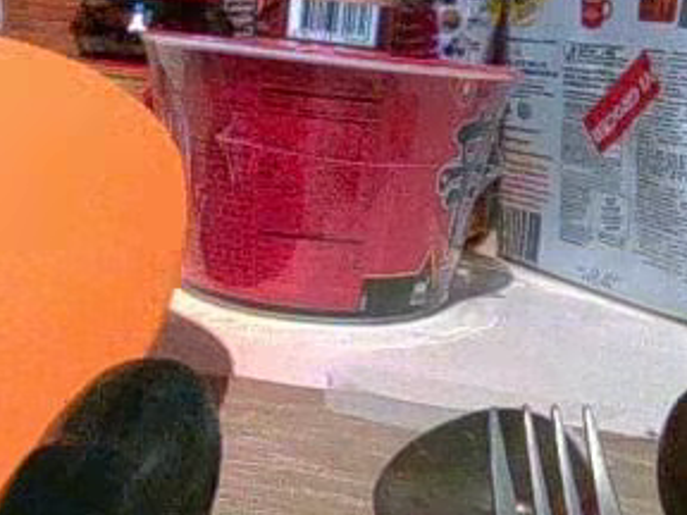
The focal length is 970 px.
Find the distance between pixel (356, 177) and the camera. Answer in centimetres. It's 29.7 cm away.
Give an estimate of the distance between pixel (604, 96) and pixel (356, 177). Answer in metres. Best guess: 0.118 m.
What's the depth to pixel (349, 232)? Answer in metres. The depth is 0.303 m.
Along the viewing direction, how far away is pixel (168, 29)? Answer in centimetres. Somewhere near 39.2 cm.
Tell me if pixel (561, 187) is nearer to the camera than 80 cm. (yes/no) yes
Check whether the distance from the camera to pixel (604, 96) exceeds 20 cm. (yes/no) yes
